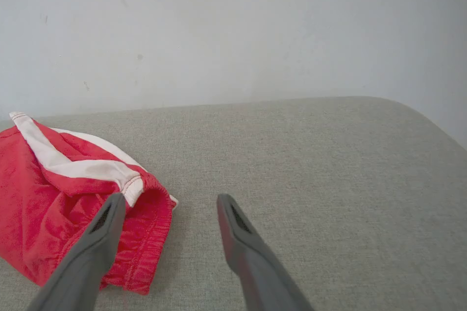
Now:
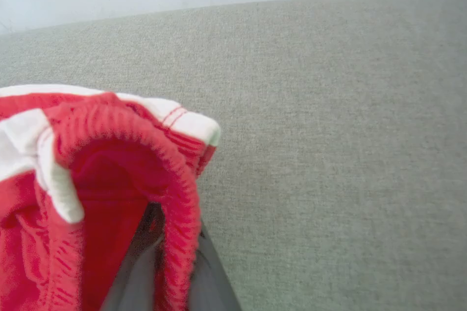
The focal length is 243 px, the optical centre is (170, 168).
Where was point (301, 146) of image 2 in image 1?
[212, 191]
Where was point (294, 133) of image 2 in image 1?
[208, 183]
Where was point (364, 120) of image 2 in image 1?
[251, 174]
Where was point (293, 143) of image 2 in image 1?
[207, 189]
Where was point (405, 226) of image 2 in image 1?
[275, 233]
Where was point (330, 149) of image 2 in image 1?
[229, 192]
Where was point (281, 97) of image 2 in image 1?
[201, 163]
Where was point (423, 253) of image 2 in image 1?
[287, 248]
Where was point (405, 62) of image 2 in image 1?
[278, 140]
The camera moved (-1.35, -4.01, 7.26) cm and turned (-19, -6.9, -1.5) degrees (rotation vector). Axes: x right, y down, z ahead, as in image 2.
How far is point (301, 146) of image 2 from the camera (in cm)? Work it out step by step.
Match in image 1: (212, 191)
Lens distortion: small
Without the rotation = (212, 191) rotated by (19, 6.9, 1.5) degrees = (245, 110)
Shift in x = 245 - 301 = -56 px
Pixels from centre = 245 - 170 = 75 px
Depth = (focal length × move right - pixels from centre × move ahead) / shift = (243 × (-1.35) - 75 × 7.26) / (-56) = (-328.05 - 544.5) / (-56) = -872.55 / (-56) = 15.6 cm
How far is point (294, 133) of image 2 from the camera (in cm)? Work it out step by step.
Match in image 1: (208, 183)
Lens distortion: small
Without the rotation = (208, 183) rotated by (19, 6.9, 1.5) degrees = (242, 101)
Shift in x = 242 - 294 = -52 px
Pixels from centre = 242 - 170 = 72 px
Depth = (focal length × move right - pixels from centre × move ahead) / shift = (243 × (-1.35) - 72 × 7.26) / (-52) = (-328.05 - 522.72) / (-52) = -850.77 / (-52) = 16.4 cm
